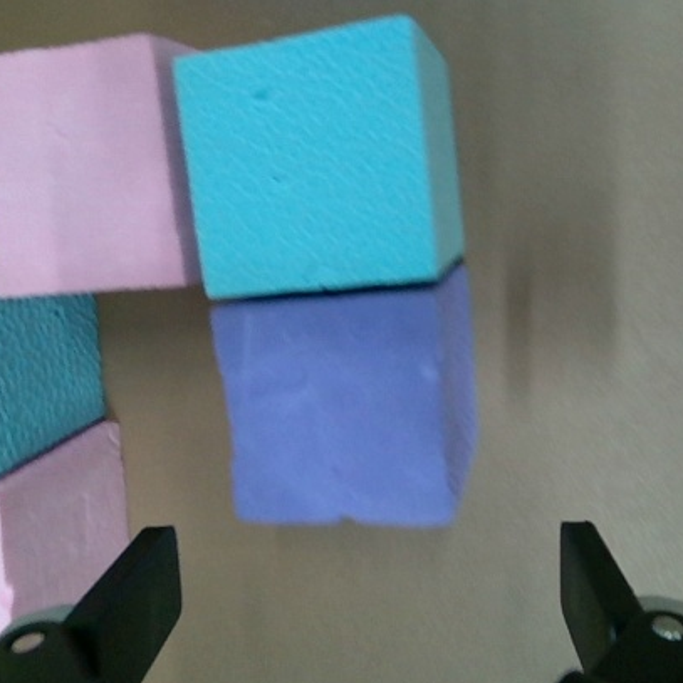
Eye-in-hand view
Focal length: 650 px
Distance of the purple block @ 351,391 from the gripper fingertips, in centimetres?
3.6 cm
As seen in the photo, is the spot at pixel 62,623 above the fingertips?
no
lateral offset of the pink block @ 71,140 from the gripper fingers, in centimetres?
left: 7.5 cm
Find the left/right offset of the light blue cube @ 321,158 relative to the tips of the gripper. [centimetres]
left: 1.1 cm
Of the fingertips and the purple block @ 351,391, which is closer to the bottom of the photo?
the fingertips
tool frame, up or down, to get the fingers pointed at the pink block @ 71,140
up
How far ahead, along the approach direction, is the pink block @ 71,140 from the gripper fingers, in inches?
0.4 in
